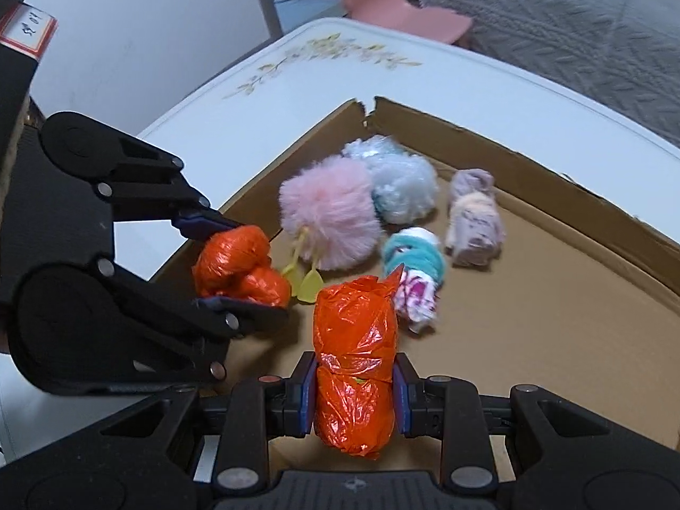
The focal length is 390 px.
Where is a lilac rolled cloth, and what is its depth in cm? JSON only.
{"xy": [474, 218], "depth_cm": 22.4}
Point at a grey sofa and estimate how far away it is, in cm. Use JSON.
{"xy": [623, 42], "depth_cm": 67.2}
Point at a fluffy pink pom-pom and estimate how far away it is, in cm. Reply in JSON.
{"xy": [330, 220], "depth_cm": 21.7}
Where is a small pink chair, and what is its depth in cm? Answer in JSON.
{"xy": [389, 5], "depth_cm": 93.2}
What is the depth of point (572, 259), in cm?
23.3
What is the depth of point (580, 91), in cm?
86.7
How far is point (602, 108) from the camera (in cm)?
31.7
